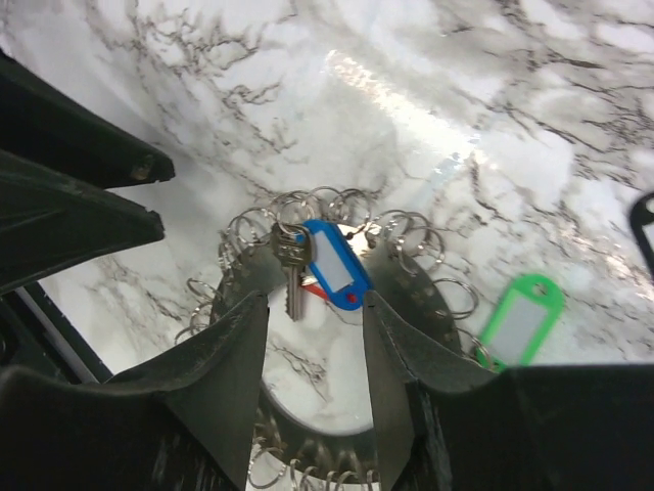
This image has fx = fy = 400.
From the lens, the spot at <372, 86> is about 19 cm away.
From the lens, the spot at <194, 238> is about 24 cm away.
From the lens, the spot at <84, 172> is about 19 cm away.
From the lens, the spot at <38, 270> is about 15 cm away.
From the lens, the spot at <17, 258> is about 15 cm away.
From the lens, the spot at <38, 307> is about 30 cm away.
